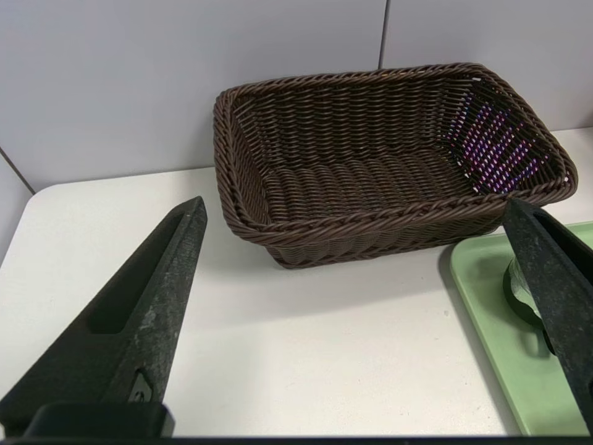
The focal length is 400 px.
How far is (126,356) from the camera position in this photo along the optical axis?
71 millimetres

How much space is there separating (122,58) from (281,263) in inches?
9.46

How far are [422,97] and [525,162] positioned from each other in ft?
0.432

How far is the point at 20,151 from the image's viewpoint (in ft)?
1.427

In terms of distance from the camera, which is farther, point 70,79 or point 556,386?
point 70,79

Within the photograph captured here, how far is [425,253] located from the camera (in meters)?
0.390

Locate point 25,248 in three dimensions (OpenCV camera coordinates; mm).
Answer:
(-273, 26, 415)

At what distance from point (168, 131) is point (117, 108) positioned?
5.4cm

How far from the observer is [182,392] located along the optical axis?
0.318 metres

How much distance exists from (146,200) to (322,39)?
25.5cm

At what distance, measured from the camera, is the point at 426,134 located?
0.466 meters

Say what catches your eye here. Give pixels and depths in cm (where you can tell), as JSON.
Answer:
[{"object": "dark brown basket", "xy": [383, 222], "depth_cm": 29.2}, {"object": "glass cup", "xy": [521, 290]}]

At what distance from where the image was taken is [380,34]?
1.269 ft

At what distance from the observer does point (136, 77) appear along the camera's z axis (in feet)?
1.281

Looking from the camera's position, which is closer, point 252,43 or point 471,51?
point 252,43

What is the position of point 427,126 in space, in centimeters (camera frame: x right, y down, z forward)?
(15.4, -11.3, 45.9)

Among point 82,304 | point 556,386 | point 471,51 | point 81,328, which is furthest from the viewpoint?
point 471,51

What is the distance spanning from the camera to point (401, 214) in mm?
297
